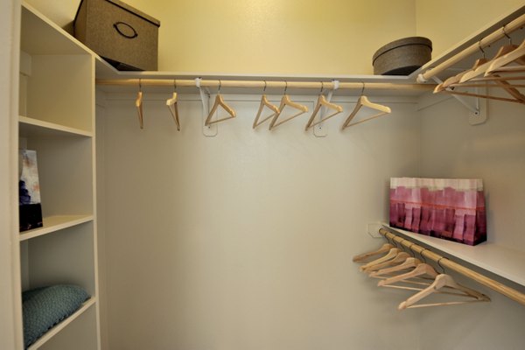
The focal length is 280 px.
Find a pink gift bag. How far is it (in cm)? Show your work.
Position in the image: (439, 207)
Endpoints: (390, 198), (486, 219)
Size in the image = sqrt((486 - 390)**2 + (219 - 198)**2) = 98 px
Actual size ~ 45.8 cm
Depth = focal length * actual size / size in the image = 280 * 45.8 / 98 = 130.9 cm
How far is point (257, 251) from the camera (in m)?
1.70
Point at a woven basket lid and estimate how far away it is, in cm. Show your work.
Position in the image: (402, 44)
Endpoints: (374, 53), (430, 39)
Size in the image = sqrt((430 - 374)**2 + (53 - 39)**2) = 58 px
Actual size ~ 28.4 cm
Depth = focal length * actual size / size in the image = 280 * 28.4 / 58 = 137.1 cm
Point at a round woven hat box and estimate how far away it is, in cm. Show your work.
Position in the image: (402, 56)
Endpoints: (374, 66), (431, 45)
Size in the image = sqrt((431 - 374)**2 + (66 - 45)**2) = 61 px
Actual size ~ 30.5 cm
Depth = focal length * actual size / size in the image = 280 * 30.5 / 61 = 140.0 cm
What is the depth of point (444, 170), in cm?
152.1
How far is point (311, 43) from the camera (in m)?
1.72
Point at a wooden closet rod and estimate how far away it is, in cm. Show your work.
Position in the image: (263, 83)
Endpoints: (95, 80), (434, 86)
Size in the image = sqrt((434 - 95)**2 + (86 - 80)**2) = 339 px
Actual size ~ 173.3 cm
Depth = focal length * actual size / size in the image = 280 * 173.3 / 339 = 143.1 cm
